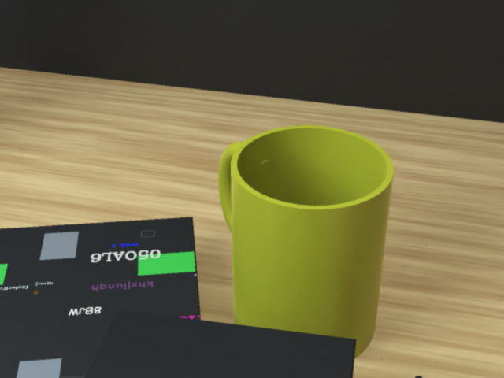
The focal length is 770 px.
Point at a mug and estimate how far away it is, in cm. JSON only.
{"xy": [302, 243], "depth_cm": 35.1}
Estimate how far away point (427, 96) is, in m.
0.626
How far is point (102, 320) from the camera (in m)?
0.386
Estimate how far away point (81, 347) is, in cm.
37.0
